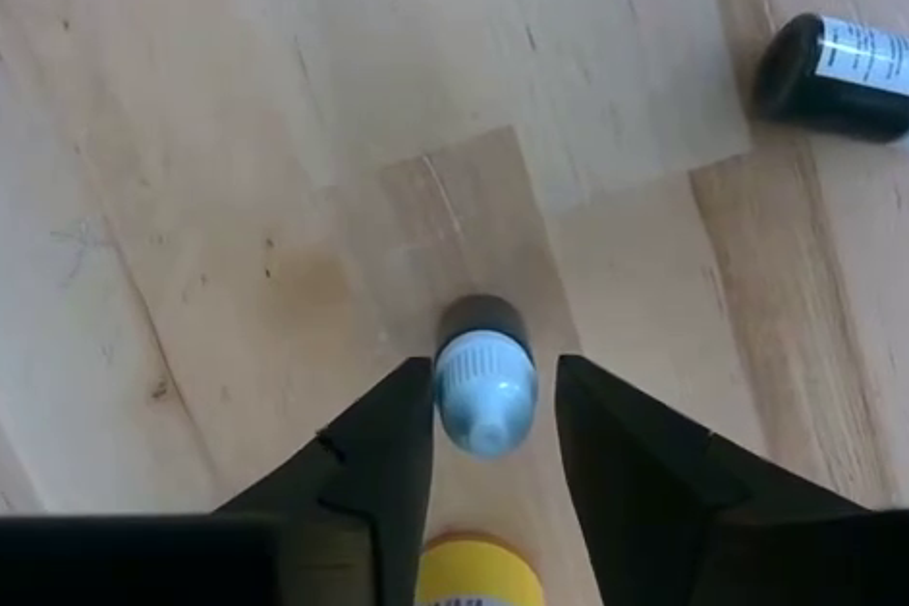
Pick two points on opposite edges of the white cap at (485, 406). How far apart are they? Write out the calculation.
Physical span: about 2.1 cm
Edge pixels: (485, 330), (485, 458)
Apparent span = 458 - 330 = 128 px
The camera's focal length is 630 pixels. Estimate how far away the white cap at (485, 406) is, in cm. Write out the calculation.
Depth = focal length * physical span / apparent span = 630 * 2.1 / 128 = 10.3 cm
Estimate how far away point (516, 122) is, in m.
0.125
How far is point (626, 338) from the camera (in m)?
0.134
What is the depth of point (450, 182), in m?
0.128
